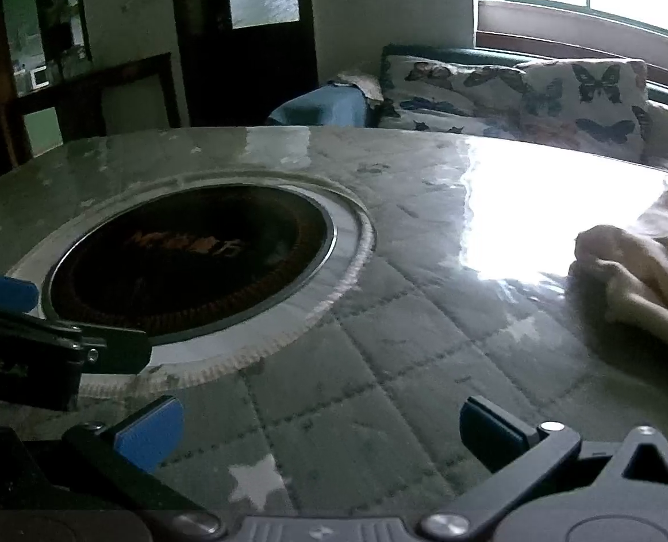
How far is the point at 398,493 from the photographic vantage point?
141mm

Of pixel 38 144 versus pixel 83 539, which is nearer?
pixel 83 539

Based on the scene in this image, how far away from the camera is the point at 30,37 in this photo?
3317mm

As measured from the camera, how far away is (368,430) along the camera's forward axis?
16.6cm

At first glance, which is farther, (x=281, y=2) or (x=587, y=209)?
(x=281, y=2)

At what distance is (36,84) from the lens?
3594 mm

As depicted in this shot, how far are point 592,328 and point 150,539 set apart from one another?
0.777ft

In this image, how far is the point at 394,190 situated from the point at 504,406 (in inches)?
9.55

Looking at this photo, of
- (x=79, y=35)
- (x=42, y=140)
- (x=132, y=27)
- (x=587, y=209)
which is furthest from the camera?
(x=42, y=140)

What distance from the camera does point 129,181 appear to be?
45.6cm

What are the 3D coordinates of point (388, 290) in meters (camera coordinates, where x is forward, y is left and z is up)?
(0.247, -0.032, -0.011)

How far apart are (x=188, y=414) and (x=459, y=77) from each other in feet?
5.745

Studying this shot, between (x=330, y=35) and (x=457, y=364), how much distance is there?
2.103m

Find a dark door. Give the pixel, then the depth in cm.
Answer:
(240, 8), 227.6 cm

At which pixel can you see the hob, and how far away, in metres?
(194, 260), 0.296 metres

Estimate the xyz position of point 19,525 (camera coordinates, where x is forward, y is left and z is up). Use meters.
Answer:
(0.041, 0.047, -0.037)

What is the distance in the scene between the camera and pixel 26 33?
10.690ft

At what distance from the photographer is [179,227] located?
0.346 m

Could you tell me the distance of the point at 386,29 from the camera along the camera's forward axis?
1.790 meters
